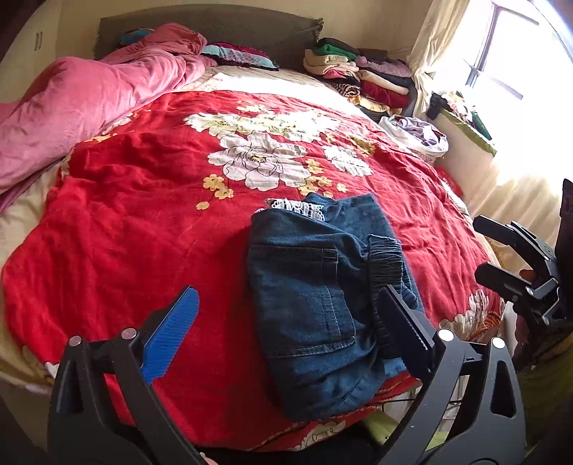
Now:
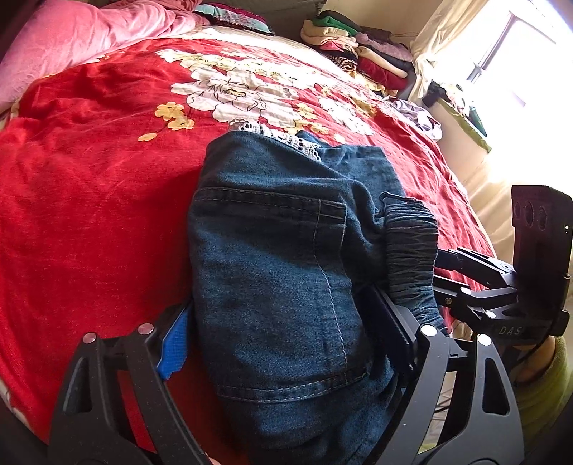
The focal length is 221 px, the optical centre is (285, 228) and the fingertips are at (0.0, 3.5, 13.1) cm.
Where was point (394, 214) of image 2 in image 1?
[374, 251]
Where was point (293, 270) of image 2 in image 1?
[309, 287]
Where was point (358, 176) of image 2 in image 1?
[352, 222]
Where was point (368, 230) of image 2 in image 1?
[357, 260]
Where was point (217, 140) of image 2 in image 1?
[258, 214]
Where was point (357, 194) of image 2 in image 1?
[346, 241]
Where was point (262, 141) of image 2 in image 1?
[287, 214]
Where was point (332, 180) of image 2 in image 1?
[329, 236]
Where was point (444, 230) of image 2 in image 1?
[432, 249]
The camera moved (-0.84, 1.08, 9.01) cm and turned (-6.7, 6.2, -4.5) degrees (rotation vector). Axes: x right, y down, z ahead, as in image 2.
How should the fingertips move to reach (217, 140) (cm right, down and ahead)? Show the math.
In image 1: (258, 214)
Lens distortion: too large to triangulate
Estimated depth ≈ 11.7 cm
Right of the camera ≈ -4.0 cm
Down from the camera ≈ -5.1 cm
Offset = (right, down, depth) - fingertips = (-4.0, -5.1, 11.7) - (0.0, 3.5, 13.1) = (-4.0, -8.6, -1.4) cm
Between the fingers? no
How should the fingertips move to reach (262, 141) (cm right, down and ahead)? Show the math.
In image 1: (287, 214)
Lens distortion: too large to triangulate
Estimated depth ≈ 11.5 cm
Right of the camera ≈ -1.3 cm
Down from the camera ≈ -4.8 cm
Offset = (right, down, depth) - fingertips = (-1.3, -4.8, 11.5) - (0.0, 3.5, 13.1) = (-1.3, -8.3, -1.6) cm
Between the fingers? no
